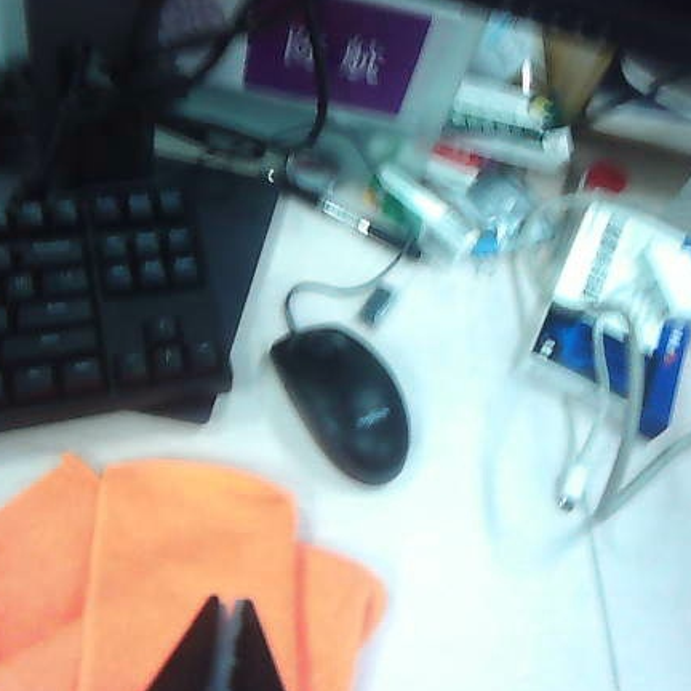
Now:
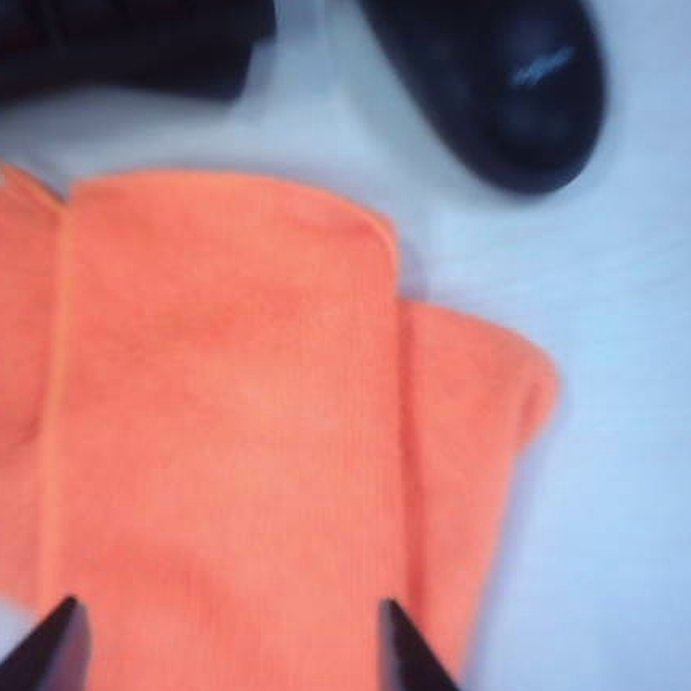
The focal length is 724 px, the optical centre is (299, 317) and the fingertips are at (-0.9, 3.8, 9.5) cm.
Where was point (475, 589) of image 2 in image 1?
out of view
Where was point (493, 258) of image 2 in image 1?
[351, 521]
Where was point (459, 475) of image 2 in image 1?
[330, 650]
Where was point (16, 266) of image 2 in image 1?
[68, 515]
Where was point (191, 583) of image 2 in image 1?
out of view
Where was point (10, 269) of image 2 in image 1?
[64, 517]
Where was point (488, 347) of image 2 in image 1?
[346, 572]
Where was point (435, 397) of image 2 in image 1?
[316, 601]
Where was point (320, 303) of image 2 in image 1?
[251, 542]
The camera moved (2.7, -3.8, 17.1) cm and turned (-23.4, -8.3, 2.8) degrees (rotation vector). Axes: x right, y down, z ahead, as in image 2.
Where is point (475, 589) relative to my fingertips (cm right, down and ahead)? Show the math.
Same point in image 1: out of view, so can't triangulate
Depth by eye: about 20.0 cm
Right of the camera = (x - centre x) * depth / focal length = (475 - 299) * 20.0 / 724 = 4.9 cm
Down from the camera = (y - centre y) * depth / focal length = (589 - 317) * 20.0 / 724 = 7.5 cm
From the fingertips = (right, down, depth) - fingertips = (4.9, 7.5, 20.0) - (-0.9, 3.8, 9.5) = (5.8, 3.7, 10.5) cm
Is that point where the fingertips would close? no
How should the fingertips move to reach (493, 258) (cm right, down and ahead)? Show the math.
Same point in image 1: (351, 521)
Lens distortion: small
With the camera's turn undone = (351, 521) rotated by (23.4, 8.3, -2.8) degrees = (459, 215)
Parallax in y = 215 - 258 = -43 px
Pixels from centre = 215 - 317 = -102 px
Depth = (focal length * move down - pixels from centre * move ahead) / parallax = (724 * (-3.8) - (-102) * 17.1) / (-43) = (-2751.2 - (-1744.2)) / (-43) = -1007 / (-43) = 23.4 cm
Right of the camera = (x - centre x) * depth / focal length = (493 - 299) * 23.4 / 724 = 6.3 cm
Down from the camera = (y - centre y) * depth / focal length = (258 - 317) * 23.4 / 724 = -1.9 cm
From the fingertips = (right, down, depth) - fingertips = (6.3, -1.9, 23.4) - (-0.9, 3.8, 9.5) = (7.2, -5.7, 13.9) cm
Is that point where the fingertips would close? no
